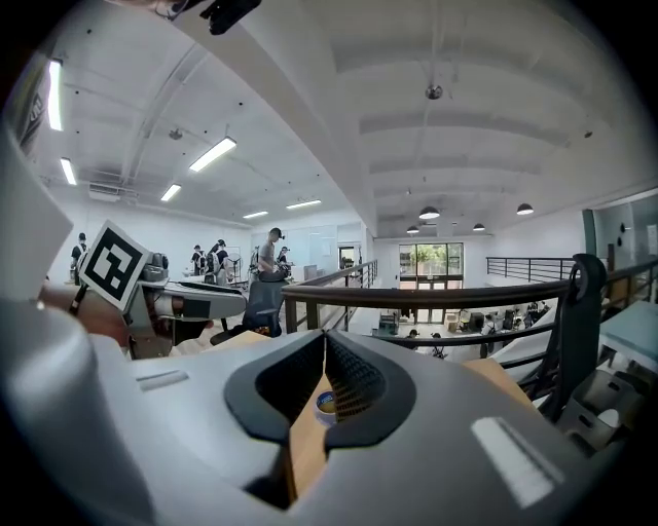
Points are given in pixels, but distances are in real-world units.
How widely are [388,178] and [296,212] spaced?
3.66 meters

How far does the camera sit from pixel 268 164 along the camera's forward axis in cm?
368.0

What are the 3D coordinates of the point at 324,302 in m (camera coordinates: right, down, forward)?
(-0.019, 0.219, 0.739)

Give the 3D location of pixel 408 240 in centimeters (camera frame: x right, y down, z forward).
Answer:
(388.2, -81.6, 698.7)

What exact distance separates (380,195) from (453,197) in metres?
2.93

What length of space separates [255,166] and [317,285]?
4178 mm

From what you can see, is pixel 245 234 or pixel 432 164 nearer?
pixel 432 164

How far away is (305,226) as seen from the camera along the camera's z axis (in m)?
5.98

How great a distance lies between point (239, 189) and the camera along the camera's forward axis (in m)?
4.83

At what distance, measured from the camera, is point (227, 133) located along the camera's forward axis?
7.529 ft

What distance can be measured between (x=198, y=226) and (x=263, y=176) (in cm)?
347.0

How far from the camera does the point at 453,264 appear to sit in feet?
20.88

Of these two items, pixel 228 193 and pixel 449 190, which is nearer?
pixel 449 190

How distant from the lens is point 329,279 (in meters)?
1.38

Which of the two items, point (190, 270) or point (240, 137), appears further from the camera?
point (190, 270)

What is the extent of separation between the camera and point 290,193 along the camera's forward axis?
544.0 cm

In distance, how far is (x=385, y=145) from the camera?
9.664 ft
